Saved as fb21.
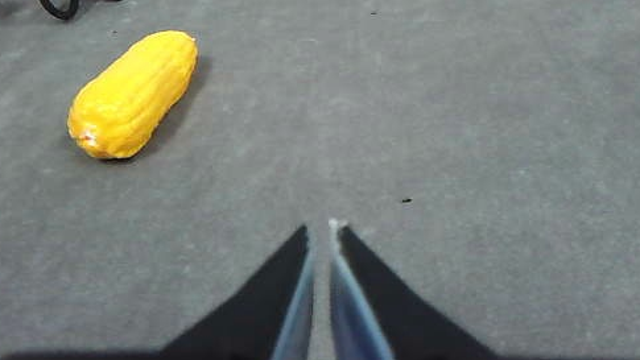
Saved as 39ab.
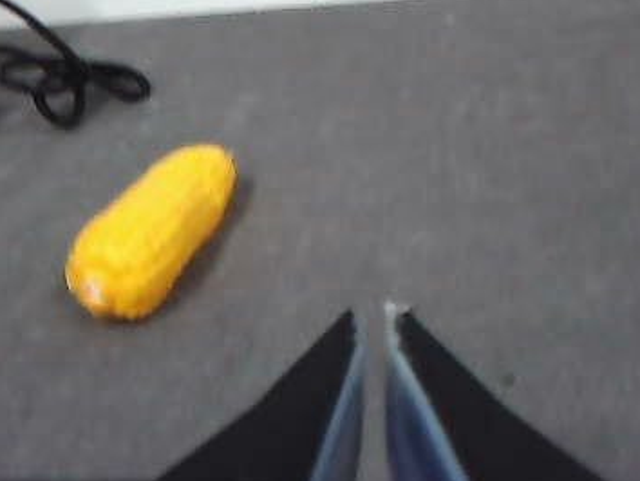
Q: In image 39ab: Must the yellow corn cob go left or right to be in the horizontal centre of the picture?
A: Right.
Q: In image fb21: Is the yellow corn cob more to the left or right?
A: Left.
